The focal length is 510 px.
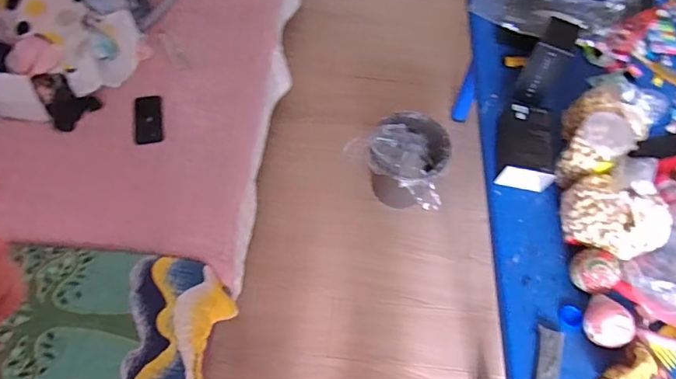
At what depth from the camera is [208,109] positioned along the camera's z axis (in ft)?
4.242

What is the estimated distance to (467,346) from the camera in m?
1.376

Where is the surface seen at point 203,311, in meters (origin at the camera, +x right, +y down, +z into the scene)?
(-0.286, 0.261, 1.076)

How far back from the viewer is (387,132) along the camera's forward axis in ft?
4.713

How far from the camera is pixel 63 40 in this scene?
3.977 ft

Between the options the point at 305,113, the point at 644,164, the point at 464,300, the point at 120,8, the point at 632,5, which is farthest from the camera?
the point at 305,113

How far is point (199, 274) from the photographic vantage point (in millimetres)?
1097

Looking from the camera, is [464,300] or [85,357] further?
[464,300]

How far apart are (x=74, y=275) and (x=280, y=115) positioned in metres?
0.831

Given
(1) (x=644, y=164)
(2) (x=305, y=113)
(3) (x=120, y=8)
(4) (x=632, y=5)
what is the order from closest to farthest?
(1) (x=644, y=164) < (4) (x=632, y=5) < (3) (x=120, y=8) < (2) (x=305, y=113)

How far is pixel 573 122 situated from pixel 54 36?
1228 mm

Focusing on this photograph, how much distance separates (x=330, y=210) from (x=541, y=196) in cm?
62.1

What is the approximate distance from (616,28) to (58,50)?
1.329 meters

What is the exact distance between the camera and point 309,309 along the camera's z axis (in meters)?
1.393

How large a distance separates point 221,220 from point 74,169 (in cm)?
35.0

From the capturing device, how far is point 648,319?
0.935 metres

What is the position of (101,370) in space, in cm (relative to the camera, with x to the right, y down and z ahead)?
(-45.8, 35.1, 98.2)

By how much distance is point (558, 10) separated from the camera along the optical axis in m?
1.254

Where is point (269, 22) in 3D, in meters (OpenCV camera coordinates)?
(-0.199, -0.485, 1.474)

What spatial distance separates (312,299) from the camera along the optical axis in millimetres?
1396

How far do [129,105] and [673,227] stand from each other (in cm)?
124.2

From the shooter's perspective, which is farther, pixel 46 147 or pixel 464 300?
pixel 464 300

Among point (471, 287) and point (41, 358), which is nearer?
point (41, 358)
